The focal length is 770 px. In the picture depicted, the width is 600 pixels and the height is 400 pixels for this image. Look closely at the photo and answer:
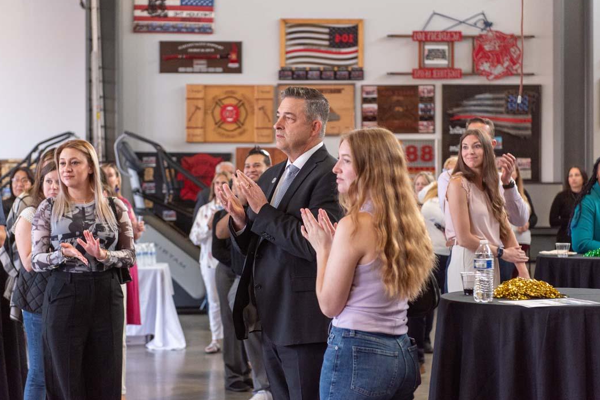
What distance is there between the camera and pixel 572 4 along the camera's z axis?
418 inches

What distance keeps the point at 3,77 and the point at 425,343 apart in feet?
22.5

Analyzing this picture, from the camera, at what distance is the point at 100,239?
3.67 meters

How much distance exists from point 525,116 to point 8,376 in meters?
8.08

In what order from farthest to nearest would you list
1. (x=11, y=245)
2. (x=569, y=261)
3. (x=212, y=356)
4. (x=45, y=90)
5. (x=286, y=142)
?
(x=45, y=90)
(x=212, y=356)
(x=569, y=261)
(x=11, y=245)
(x=286, y=142)

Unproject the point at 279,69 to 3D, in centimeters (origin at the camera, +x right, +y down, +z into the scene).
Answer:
(-28, -182, 1068)

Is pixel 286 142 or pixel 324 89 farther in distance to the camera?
pixel 324 89

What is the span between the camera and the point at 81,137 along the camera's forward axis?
1036 cm

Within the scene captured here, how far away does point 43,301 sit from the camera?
3.78m

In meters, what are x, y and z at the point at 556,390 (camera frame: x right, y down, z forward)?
(1.08, 0.80, 3.27)

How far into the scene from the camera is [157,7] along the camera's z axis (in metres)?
10.6

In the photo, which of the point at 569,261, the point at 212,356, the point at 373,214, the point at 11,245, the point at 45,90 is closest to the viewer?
the point at 373,214

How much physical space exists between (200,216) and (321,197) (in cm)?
469

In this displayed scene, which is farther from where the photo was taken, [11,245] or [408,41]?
[408,41]

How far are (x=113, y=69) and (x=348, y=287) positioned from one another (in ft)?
28.1

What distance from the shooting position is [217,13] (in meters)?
10.7

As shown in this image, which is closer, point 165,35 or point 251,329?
point 251,329

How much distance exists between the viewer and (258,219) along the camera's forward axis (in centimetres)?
290

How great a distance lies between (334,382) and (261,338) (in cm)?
89

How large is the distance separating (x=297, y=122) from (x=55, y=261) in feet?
4.45

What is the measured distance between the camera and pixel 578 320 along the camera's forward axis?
3.24m

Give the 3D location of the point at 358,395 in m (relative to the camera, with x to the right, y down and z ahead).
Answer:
(0.18, 0.59, 2.31)

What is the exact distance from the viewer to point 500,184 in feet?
14.5
